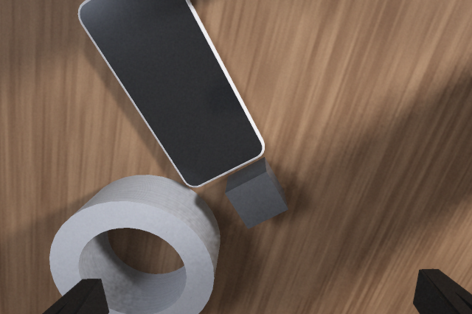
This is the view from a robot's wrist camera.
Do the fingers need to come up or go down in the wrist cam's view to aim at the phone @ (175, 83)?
Up
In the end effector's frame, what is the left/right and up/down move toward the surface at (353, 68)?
6.9 centimeters to the right and 5.2 centimeters up
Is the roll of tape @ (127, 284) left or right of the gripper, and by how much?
10.7 centimeters to the left
